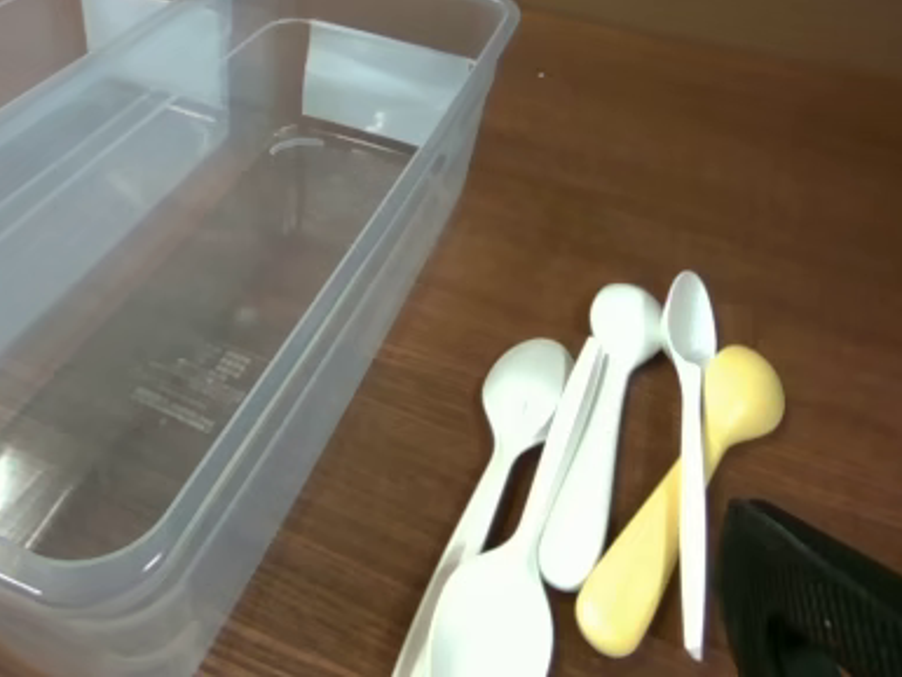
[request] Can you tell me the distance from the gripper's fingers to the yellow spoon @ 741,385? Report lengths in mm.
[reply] 253 mm.
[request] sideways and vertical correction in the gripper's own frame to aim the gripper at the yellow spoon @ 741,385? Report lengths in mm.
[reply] Right 153 mm, down 98 mm.
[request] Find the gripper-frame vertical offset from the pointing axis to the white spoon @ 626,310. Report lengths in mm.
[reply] Down 85 mm.
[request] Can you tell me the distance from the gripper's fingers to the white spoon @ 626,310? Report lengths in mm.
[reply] 258 mm.
